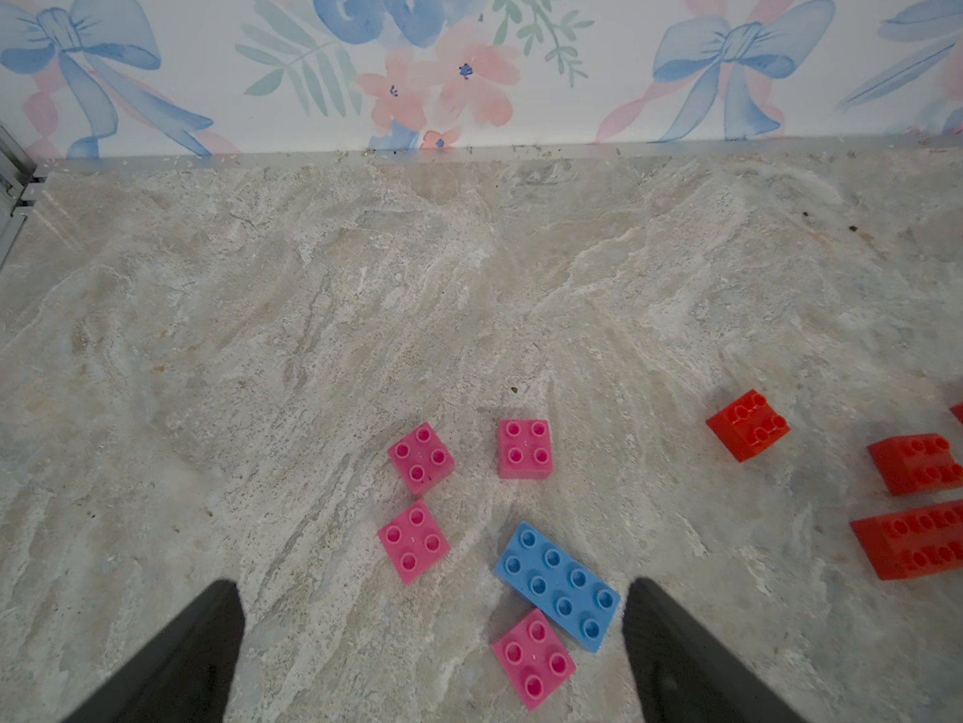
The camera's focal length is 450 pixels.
Input: how far in front of the tool tip is the long red block at (929,541), along the approach
No need to be exact. Answer in a sentence.
Output: The remaining forward travel before the fingers are even with the long red block at (929,541) is 12 centimeters.
Input: Tell me the sideways offset of the blue brick at (565,590) relative to the end effector. No need to be exact. Answer in a sentence.
Output: The left/right displacement of the blue brick at (565,590) relative to the tool tip is 7 centimeters to the right.
Input: State the lateral offset of the long red block at (929,541) with respect to the gripper tips. No need to be exact. Answer in a sentence.
Output: The left/right gap between the gripper fingers and the long red block at (929,541) measures 29 centimeters to the right.
